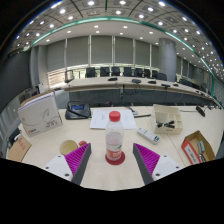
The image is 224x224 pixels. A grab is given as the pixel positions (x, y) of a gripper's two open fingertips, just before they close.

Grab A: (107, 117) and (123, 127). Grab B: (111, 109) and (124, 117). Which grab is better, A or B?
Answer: A

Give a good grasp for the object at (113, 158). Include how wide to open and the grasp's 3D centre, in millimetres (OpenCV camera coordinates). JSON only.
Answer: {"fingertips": [[107, 116], [123, 127]], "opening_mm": 72, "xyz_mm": [8, 31, 265]}

